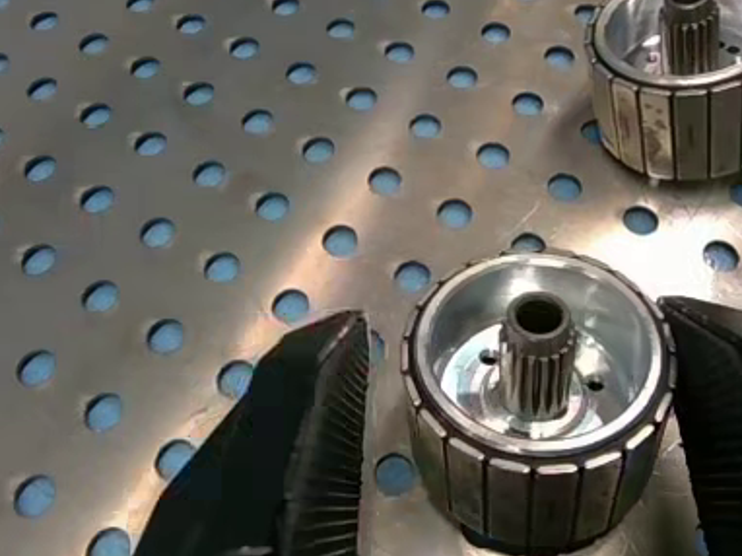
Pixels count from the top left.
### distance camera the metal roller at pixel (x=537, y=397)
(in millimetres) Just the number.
98

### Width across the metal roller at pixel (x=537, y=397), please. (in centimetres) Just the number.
3.4

